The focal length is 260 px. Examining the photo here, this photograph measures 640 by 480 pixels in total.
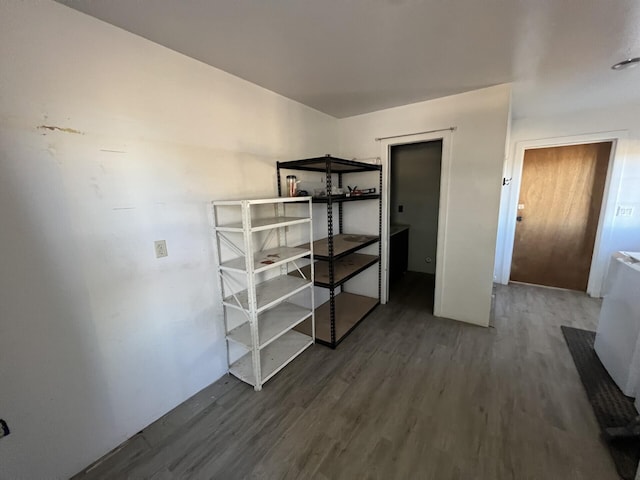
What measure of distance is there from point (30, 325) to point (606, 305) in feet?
12.4

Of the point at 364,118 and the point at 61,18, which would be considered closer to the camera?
the point at 61,18

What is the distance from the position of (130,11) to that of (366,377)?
2.65 metres

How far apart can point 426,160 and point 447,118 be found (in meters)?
1.68

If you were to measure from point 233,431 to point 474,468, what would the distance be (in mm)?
1359

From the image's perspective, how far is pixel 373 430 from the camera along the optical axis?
5.11ft

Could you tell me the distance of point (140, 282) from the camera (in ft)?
5.02

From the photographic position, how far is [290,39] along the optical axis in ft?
4.91

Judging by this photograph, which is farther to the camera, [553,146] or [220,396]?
[553,146]

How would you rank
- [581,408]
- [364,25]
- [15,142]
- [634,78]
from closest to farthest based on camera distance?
[15,142], [364,25], [581,408], [634,78]

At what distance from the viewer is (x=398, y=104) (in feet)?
8.85

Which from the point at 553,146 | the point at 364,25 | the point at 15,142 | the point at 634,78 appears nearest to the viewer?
the point at 15,142

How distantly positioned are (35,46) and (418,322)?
3.36 m

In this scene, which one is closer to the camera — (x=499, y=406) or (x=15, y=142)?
(x=15, y=142)

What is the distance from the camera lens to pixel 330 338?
8.00 ft

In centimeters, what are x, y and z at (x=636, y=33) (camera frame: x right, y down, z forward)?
(183, -120, 148)

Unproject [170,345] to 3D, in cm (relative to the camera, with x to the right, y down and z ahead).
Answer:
(-99, 70, 170)

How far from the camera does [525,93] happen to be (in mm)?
2447

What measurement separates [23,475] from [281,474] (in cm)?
121

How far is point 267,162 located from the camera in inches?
89.8

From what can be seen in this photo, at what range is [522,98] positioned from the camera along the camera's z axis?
8.50ft

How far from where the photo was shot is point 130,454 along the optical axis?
1453 millimetres

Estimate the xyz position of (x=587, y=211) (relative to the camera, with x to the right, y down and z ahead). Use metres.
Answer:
(3.51, -0.37, 3.35)
